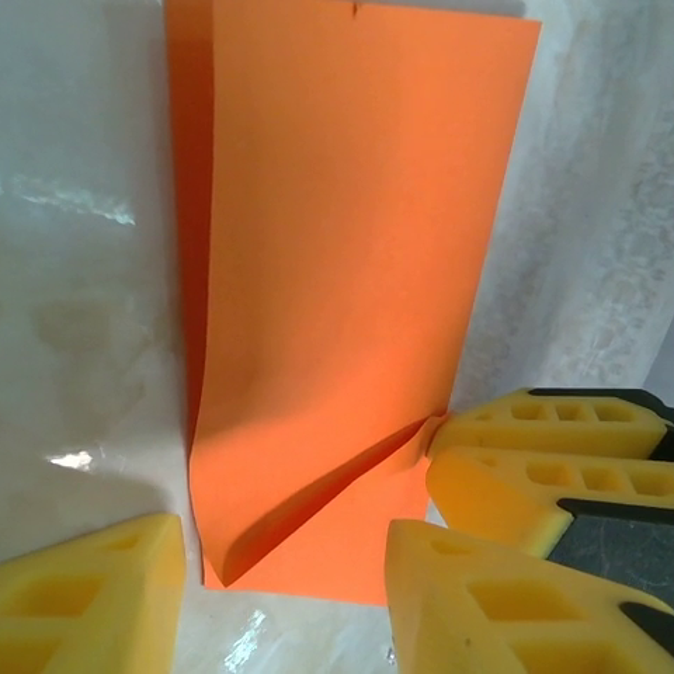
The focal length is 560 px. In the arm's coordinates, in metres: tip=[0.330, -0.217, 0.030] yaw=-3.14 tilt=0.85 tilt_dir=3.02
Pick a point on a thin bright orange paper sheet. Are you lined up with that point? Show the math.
Thin bright orange paper sheet: at (354, 125)
Where the gripper would land if it went straight down: (228, 500)
Error right in the picture ≈ 0.031 m
Error up in the picture ≈ 0.061 m
Picture right, in the arm's axes = (cos(yaw), sin(yaw)) = (cos(-3.14), sin(-3.14)) = (-1.000, -0.002)
Picture up, in the arm's axes = (-sin(yaw), cos(yaw)) = (0.002, -1.000)
Move = error right × picture right + error up × picture up = 0.031 × (-1.000, -0.002) + 0.061 × (0.002, -1.000) = (-0.031, -0.061) m
Target = tip + move = (0.330, -0.217) + (-0.031, -0.061) = (0.299, -0.278) m
Length of the move = √((-0.031)² + (-0.061)²) = 0.068 m
Lined up (within 0.02 m)? 0.068 ≥ 0.02, so no
